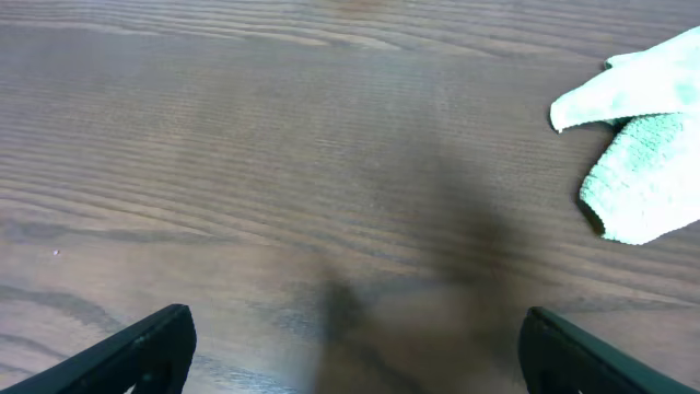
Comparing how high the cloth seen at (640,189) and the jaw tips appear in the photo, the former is higher.
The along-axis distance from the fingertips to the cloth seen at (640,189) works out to 4.3 in.
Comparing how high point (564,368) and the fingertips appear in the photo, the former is lower.
